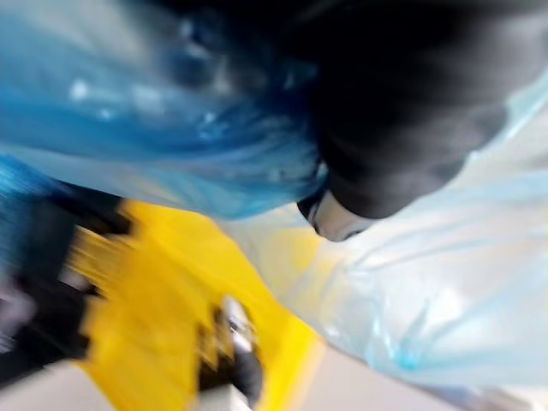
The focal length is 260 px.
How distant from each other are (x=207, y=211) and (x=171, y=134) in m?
0.045

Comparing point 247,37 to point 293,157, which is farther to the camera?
point 293,157

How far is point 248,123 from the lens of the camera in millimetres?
88

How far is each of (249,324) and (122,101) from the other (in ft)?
0.659

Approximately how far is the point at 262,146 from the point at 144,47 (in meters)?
0.045

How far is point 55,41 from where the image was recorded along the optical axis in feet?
0.276

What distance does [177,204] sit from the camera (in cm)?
14.1

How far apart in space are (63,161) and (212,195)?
0.076 m

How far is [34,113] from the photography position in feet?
0.367

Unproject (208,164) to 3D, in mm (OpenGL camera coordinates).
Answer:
(-30, 20, -108)

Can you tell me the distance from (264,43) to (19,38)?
3.87 inches

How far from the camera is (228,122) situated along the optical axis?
0.297 ft

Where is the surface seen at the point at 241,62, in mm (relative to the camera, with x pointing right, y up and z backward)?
(-11, 43, -74)

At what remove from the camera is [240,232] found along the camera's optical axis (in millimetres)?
256

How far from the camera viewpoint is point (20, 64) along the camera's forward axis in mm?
101

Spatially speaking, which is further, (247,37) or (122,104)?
(122,104)

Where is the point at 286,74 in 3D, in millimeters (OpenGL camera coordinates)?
(1, 37, -68)

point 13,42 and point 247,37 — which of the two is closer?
point 247,37

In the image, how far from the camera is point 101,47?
0.263 feet

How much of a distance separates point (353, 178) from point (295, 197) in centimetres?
3.9

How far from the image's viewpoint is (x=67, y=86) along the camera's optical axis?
3.82 inches
